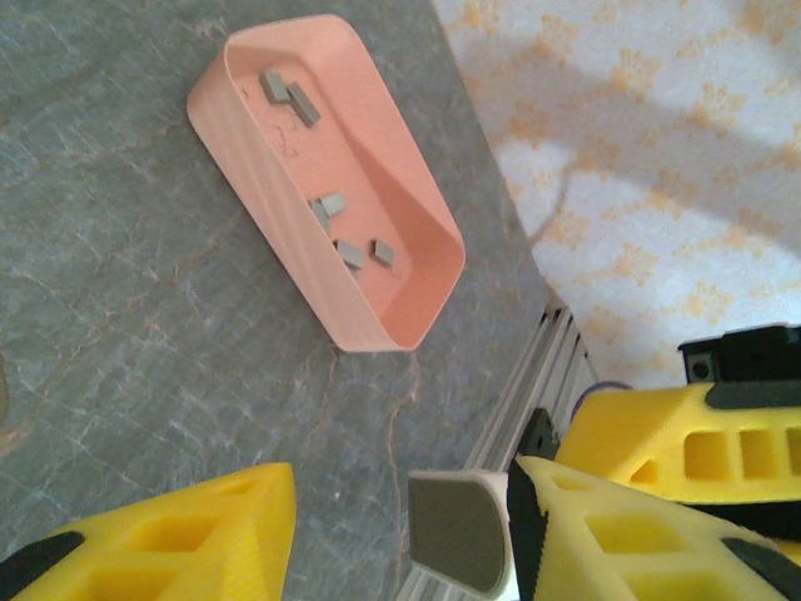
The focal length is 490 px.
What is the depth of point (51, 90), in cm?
19.5
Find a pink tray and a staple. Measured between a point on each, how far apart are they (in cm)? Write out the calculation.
Pink tray: at (409, 218), depth ≈ 36.1 cm
Staple: at (302, 105), depth ≈ 30.6 cm
Gap across the image ≈ 9.2 cm
Depth gap = 36.1 − 30.6 = 5.5 cm
Total distance = √(gap across the image² + depth gap²) = √(9.2² + 5.5²) = 10.7 cm
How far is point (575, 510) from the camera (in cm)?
6.9
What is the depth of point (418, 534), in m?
0.13
